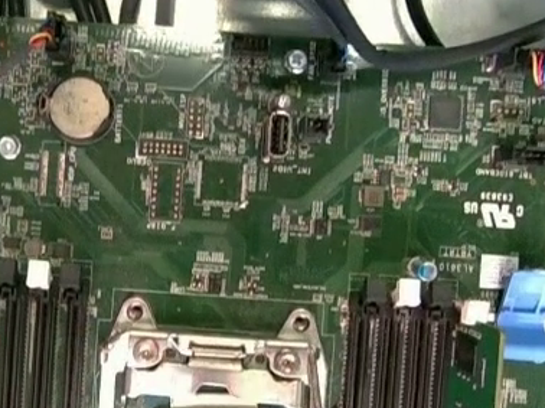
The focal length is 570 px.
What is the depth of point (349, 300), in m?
0.192
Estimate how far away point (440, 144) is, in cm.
19.3
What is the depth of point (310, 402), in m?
0.190
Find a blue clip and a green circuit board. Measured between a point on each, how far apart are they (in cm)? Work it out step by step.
Blue clip: pixel (529, 300), depth ≈ 18.8 cm
Green circuit board: pixel (196, 211), depth ≈ 19.3 cm
Difference across the image ≈ 11.4 cm
Depth difference = 19.3 - 18.8 = 0.5 cm
Distance = √(difference across the image² + depth difference²) = √(11.4² + 0.5²) = 11.4 cm
